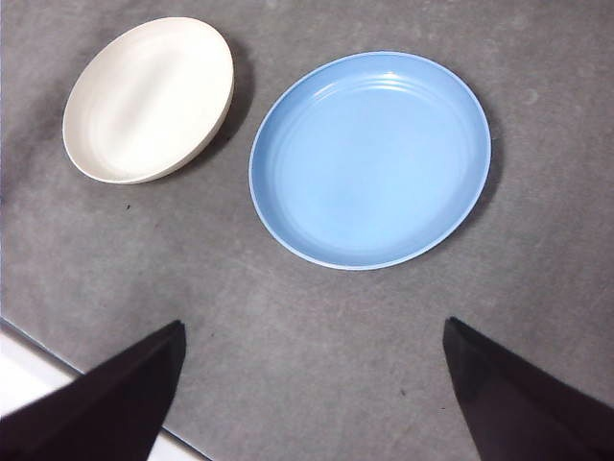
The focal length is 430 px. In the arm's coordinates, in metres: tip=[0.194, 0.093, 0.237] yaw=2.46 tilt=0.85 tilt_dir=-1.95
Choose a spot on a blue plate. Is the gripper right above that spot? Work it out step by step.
Blue plate: at (369, 157)
Spot straight below the gripper: (410, 390)
Error right in the picture ≈ -0.017 m
Error up in the picture ≈ 0.189 m
Picture right, in the arm's axes = (cos(yaw), sin(yaw)) = (cos(2.46), sin(2.46)) = (-0.777, 0.630)
Picture up, in the arm's axes = (-sin(yaw), cos(yaw)) = (-0.630, -0.777)
Move = error right × picture right + error up × picture up = -0.017 × (-0.777, 0.630) + 0.189 × (-0.630, -0.777) = (-0.106, -0.158) m
Goal = tip + move = (0.194, 0.093) + (-0.106, -0.158) = (0.088, -0.065) m
Distance to move = √((-0.106)² + (-0.158)²) = 0.190 m
Lined up (within 0.02 m)? 0.190 ≥ 0.02, so no
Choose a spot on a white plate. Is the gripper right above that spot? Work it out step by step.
White plate: at (150, 95)
Spot straight below the gripper: (410, 390)
Error right in the picture ≈ -0.251 m
Error up in the picture ≈ 0.303 m
Picture right, in the arm's axes = (cos(yaw), sin(yaw)) = (cos(2.46), sin(2.46)) = (-0.777, 0.630)
Picture up, in the arm's axes = (-sin(yaw), cos(yaw)) = (-0.630, -0.777)
Move = error right × picture right + error up × picture up = -0.251 × (-0.777, 0.630) + 0.303 × (-0.630, -0.777) = (0.004, -0.394) m
Goal = tip + move = (0.194, 0.093) + (0.004, -0.394) = (0.198, -0.301) m
Distance to move = √(0.004² + (-0.394)²) = 0.394 m
Lined up (within 0.02 m)? 0.394 ≥ 0.02, so no
